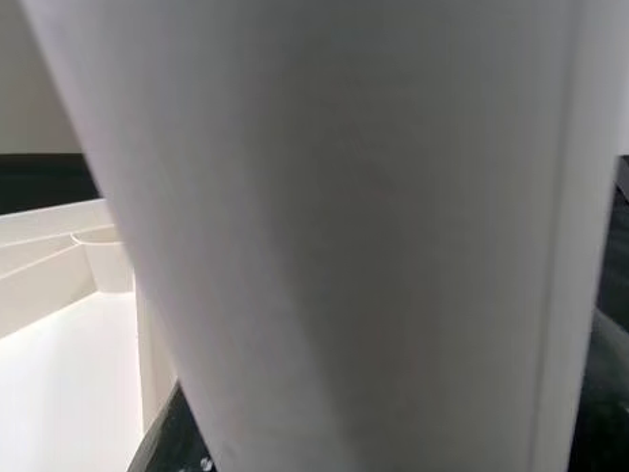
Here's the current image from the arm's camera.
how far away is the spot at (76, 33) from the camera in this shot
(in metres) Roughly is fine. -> Roughly 0.05 m
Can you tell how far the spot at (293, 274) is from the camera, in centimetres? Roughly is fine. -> Roughly 6 cm
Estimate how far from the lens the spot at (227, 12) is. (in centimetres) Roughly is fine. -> Roughly 5 cm
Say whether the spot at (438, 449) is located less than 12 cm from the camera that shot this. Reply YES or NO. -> YES
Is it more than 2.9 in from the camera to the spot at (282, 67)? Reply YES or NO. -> NO
